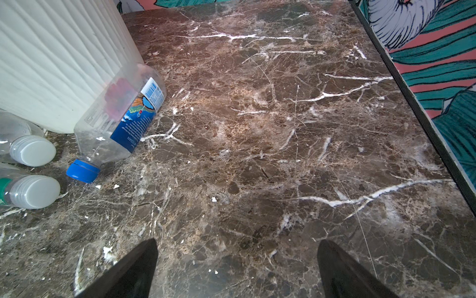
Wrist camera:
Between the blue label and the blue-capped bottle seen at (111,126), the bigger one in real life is the blue-capped bottle.
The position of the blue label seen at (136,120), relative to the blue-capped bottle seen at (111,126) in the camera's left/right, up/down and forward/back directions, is 18 mm to the right, 12 mm up and 25 mm forward.
